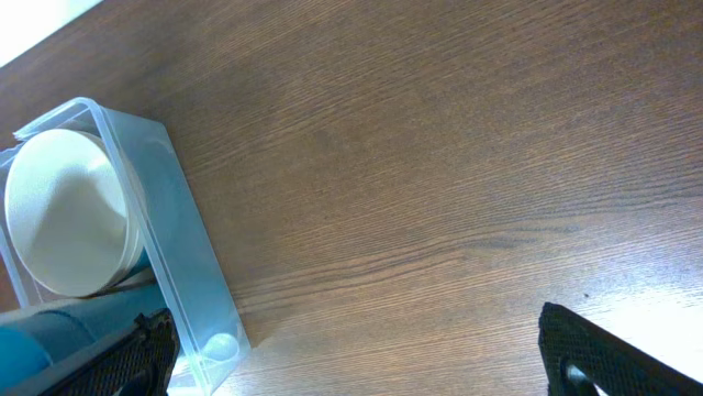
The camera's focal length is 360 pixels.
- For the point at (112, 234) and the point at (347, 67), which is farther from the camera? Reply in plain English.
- My answer is the point at (112, 234).
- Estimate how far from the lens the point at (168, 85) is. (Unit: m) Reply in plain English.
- Looks like 0.418 meters.
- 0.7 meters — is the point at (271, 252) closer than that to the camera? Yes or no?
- Yes.
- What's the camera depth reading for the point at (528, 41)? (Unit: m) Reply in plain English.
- It's 0.312 meters away.
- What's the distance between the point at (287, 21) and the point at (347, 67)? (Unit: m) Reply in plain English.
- Looks like 0.085 meters.
